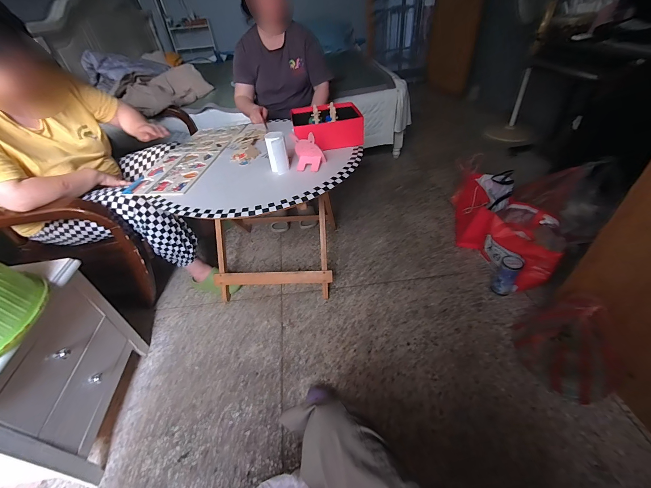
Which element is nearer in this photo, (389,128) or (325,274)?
(325,274)

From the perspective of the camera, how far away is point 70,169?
1.03 meters

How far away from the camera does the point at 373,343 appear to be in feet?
3.55

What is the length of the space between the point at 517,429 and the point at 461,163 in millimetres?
1406

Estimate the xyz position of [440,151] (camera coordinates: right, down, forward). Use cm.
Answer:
(76.3, -60.9, 190.3)

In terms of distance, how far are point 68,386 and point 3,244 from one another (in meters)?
0.69

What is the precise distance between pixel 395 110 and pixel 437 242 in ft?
3.19

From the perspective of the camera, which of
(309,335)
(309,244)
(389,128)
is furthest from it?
(389,128)

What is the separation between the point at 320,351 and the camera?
1.07 meters

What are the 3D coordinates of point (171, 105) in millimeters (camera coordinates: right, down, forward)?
(-935, -841, 1746)

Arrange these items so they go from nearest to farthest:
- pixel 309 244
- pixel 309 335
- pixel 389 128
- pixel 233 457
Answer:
1. pixel 233 457
2. pixel 309 335
3. pixel 309 244
4. pixel 389 128

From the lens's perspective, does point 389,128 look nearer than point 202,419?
No

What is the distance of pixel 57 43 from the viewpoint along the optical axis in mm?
1684

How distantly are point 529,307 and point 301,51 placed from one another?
5.067 ft

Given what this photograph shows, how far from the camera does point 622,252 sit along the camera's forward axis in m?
0.85

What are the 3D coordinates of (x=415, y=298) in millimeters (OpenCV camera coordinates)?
(391, 236, 1246)

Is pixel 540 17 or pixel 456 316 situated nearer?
pixel 456 316

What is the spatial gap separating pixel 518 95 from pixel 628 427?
2.27 metres

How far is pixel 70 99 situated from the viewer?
1046 millimetres

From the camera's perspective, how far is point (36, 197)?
2.964ft

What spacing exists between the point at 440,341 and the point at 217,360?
0.84 m

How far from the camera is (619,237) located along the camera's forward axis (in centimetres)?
83.9

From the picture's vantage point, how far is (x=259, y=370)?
1.04 metres
